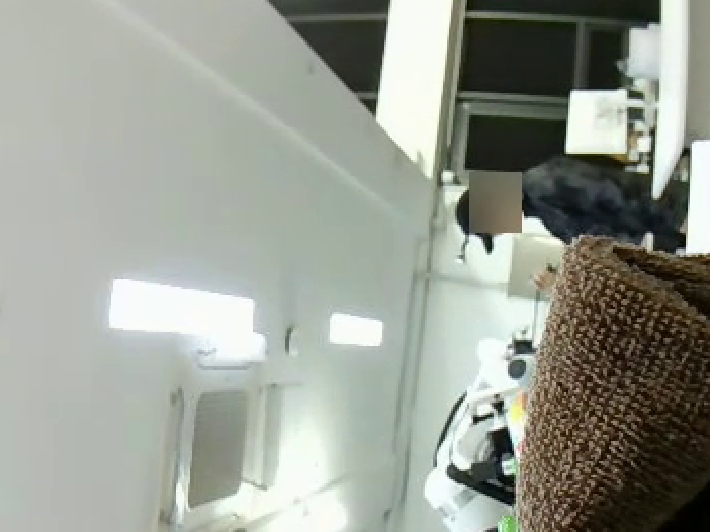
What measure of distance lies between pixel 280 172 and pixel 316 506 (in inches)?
76.76

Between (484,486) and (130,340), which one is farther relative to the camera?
(130,340)

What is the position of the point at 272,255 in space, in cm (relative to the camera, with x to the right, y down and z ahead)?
(-40.7, -5.3, 360.6)

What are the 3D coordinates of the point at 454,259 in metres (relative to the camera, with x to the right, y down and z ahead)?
(0.781, -0.054, 5.801)

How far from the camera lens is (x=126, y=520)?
253.3 centimetres

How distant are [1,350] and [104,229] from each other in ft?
1.96

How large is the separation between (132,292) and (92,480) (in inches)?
26.77

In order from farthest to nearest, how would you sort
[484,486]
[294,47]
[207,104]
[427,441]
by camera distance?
[427,441]
[294,47]
[207,104]
[484,486]

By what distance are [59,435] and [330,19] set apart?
14.647 ft

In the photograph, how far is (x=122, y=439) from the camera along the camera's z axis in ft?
8.30

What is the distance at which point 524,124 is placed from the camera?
19.934ft

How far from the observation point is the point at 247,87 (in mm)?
3267

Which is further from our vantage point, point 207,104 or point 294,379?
point 294,379

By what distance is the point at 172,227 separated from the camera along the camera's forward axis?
110.38 inches

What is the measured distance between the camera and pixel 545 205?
2.47m

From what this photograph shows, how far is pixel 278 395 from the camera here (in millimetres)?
3699

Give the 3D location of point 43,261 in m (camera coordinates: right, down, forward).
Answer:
(-0.961, -0.028, 2.148)

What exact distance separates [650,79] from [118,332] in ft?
13.88

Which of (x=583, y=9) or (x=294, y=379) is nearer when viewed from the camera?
(x=294, y=379)

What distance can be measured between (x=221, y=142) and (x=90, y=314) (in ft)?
3.46

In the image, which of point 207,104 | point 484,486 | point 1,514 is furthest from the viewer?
point 207,104

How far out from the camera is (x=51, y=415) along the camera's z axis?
2183 millimetres

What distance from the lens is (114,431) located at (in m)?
2.49
